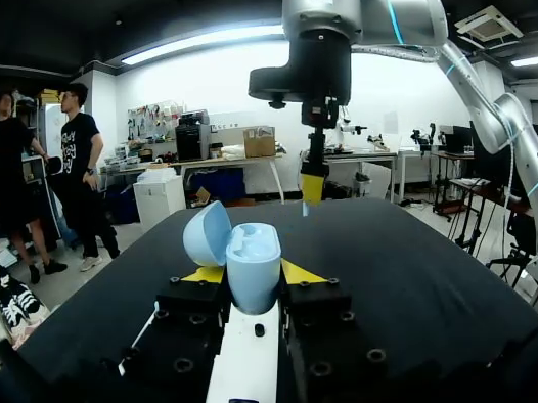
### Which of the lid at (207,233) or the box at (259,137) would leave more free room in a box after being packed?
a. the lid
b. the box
a.

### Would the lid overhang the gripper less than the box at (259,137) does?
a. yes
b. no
a.

